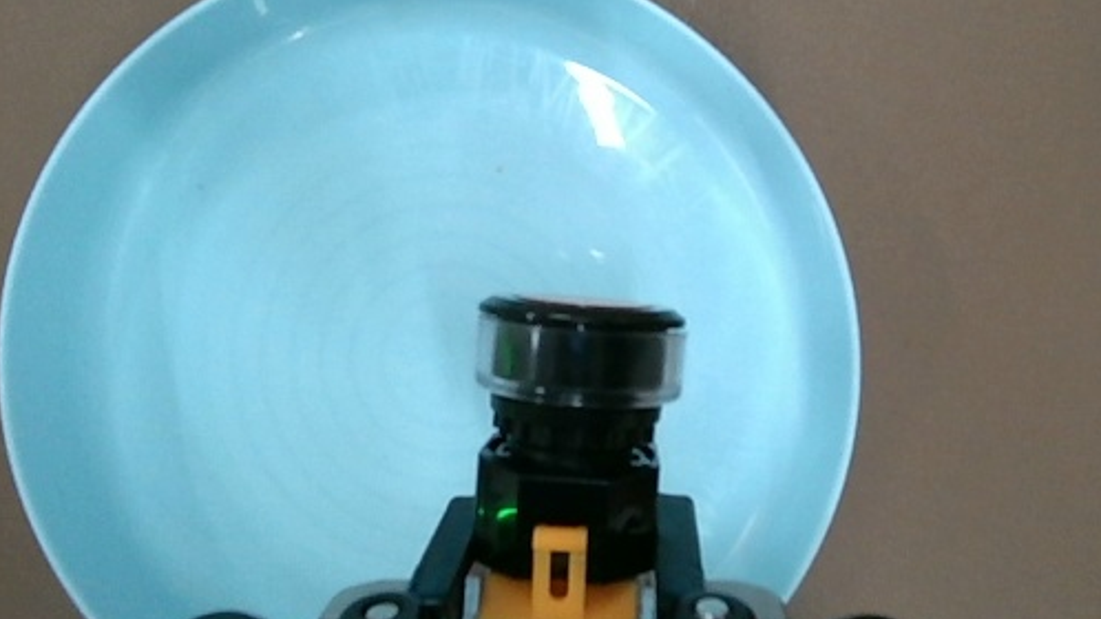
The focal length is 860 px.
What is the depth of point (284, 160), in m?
0.193
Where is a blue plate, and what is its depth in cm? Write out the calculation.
Pixel: (385, 133)
Edges: (0, 318), (842, 247)
Size in the image = √((842 − 0)² + (318 − 247)²) = 845 px
Actual size ≈ 17.9 cm
Distance from the camera = focal length × actual size / size in the image = 860 × 17.9 / 845 = 18.2 cm
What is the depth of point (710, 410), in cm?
20.0
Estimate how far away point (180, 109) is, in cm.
18.6
